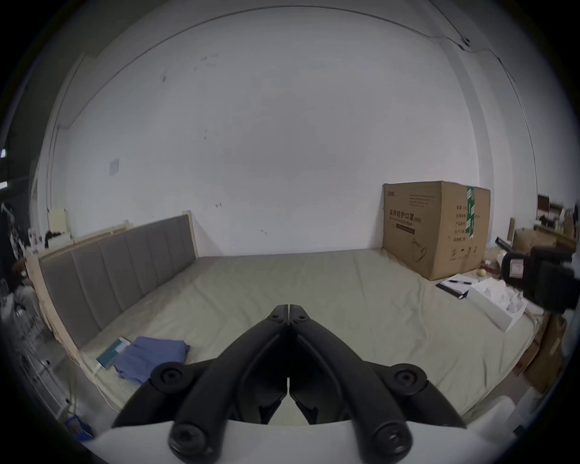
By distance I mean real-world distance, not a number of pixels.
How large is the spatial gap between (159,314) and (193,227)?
2.784ft

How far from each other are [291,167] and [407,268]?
3.267 feet

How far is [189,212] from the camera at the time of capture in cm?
120.5

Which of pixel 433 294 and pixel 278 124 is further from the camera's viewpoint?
pixel 278 124

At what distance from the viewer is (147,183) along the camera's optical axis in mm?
1169

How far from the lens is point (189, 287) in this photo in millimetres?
772

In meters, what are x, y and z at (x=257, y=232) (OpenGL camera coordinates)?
(-0.244, 0.002, -1.249)

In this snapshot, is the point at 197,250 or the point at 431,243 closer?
the point at 431,243

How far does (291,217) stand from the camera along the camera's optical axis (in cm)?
122.2

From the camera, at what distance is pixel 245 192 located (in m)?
1.190

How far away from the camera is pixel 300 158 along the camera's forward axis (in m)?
1.131

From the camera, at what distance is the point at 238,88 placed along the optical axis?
1.004 meters

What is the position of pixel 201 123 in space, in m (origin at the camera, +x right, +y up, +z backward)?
(-0.707, 0.869, -1.070)

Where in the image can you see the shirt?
(154, 352)

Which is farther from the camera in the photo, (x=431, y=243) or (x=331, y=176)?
(x=331, y=176)

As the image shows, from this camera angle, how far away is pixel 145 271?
68.3cm

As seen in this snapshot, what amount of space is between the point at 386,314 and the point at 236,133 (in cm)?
139.1

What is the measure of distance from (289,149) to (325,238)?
0.699 m
